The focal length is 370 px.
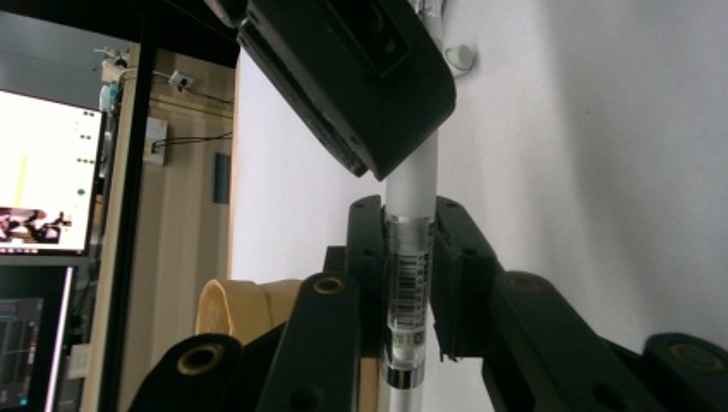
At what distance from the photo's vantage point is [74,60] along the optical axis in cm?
163.4

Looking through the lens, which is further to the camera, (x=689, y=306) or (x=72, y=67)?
(x=72, y=67)

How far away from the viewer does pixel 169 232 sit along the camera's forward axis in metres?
1.360

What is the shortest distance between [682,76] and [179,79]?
1.706 metres

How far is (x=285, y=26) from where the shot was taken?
61 mm

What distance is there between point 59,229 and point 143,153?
54.3 cm

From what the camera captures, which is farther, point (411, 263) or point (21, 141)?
point (21, 141)

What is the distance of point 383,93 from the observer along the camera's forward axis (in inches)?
2.68

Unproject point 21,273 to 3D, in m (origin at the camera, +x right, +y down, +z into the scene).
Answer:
(-1.299, 0.256, 1.401)

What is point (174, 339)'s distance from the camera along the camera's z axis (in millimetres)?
1275

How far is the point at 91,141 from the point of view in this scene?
1.540 metres

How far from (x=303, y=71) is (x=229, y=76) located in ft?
5.842

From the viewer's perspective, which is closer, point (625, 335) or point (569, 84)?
point (625, 335)

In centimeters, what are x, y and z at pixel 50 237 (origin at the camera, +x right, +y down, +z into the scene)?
(-119.8, 12.0, 141.0)

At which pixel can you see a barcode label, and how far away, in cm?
(407,284), 7.8 cm

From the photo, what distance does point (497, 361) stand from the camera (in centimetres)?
7.2

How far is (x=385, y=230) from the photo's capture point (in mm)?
85

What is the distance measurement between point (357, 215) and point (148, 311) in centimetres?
141.4
